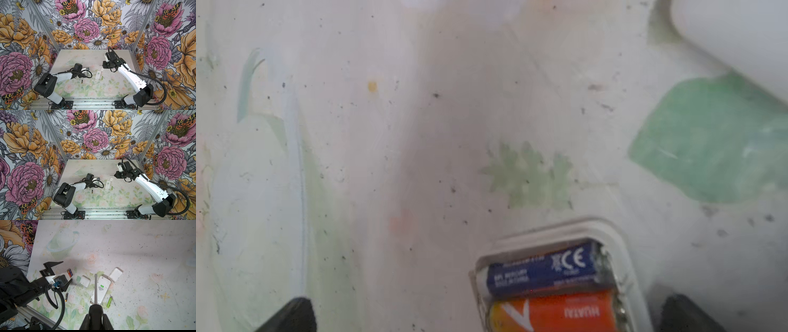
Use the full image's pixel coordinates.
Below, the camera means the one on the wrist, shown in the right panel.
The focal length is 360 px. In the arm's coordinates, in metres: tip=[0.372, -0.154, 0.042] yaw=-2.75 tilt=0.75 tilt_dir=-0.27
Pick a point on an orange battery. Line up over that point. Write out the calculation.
Orange battery: pixel (556, 314)
Going straight down, the gripper lands at: (534, 282)
Error right in the image ~ 0.008 m
Error up in the image ~ -0.008 m
Image right, in the arm's axes = (cos(yaw), sin(yaw)) = (cos(-2.75), sin(-2.75)) = (-0.924, -0.382)
Image up, in the arm's axes = (-sin(yaw), cos(yaw)) = (0.382, -0.924)
Move = error right * image right + error up * image up = 0.008 * (-0.924, -0.382) + (-0.008) * (0.382, -0.924) = (-0.010, 0.004) m
Goal = tip + move = (0.372, -0.154) + (-0.010, 0.004) = (0.362, -0.150) m
Distance to move = sqrt((-0.010)**2 + 0.004**2) = 0.011 m
Lined up before the move (within 0.02 m)? 0.011 < 0.02, so yes
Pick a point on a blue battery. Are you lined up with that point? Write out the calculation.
Blue battery: pixel (544, 271)
Going straight down, the gripper lands at: (534, 282)
Error right in the image ~ 0.003 m
Error up in the image ~ 0.004 m
Image right, in the arm's axes = (cos(yaw), sin(yaw)) = (cos(-2.75), sin(-2.75)) = (-0.924, -0.382)
Image up, in the arm's axes = (-sin(yaw), cos(yaw)) = (0.382, -0.924)
Move = error right * image right + error up * image up = 0.003 * (-0.924, -0.382) + 0.004 * (0.382, -0.924) = (-0.001, -0.005) m
Goal = tip + move = (0.372, -0.154) + (-0.001, -0.005) = (0.371, -0.159) m
Distance to move = sqrt((-0.001)**2 + (-0.005)**2) = 0.005 m
Lined up (within 0.02 m)? 0.005 < 0.02, so yes
